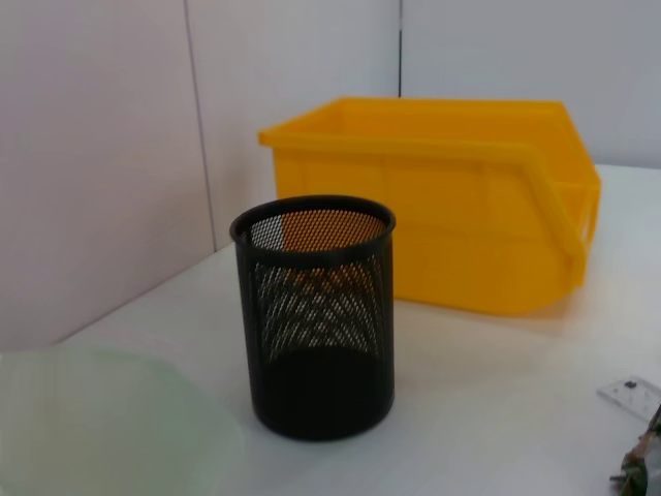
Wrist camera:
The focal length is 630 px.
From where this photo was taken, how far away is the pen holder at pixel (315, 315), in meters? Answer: 0.292 m
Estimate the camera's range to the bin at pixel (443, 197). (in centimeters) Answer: 39.6 cm
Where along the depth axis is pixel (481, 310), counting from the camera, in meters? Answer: 0.423 m
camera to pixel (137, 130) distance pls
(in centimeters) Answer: 45.7 cm
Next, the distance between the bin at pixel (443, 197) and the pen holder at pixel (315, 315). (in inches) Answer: 5.7 in
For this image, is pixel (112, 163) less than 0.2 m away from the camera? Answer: No
